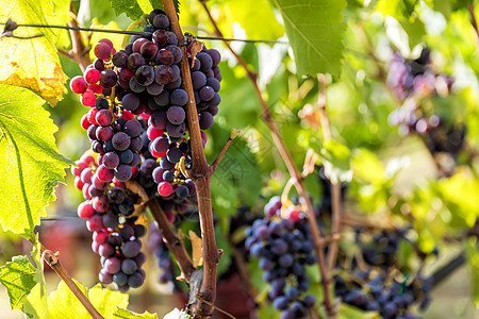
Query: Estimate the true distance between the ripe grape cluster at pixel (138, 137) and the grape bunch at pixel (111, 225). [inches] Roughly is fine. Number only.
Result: 3
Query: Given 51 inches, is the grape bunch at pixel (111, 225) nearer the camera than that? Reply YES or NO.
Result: YES.
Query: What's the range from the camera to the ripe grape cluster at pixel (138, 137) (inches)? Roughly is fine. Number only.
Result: 23
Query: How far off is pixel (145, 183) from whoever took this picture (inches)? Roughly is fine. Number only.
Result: 25
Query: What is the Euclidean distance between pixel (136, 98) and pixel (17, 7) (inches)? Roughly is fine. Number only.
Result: 5
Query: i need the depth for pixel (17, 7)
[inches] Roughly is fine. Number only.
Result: 23
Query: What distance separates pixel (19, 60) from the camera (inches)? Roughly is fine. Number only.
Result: 23
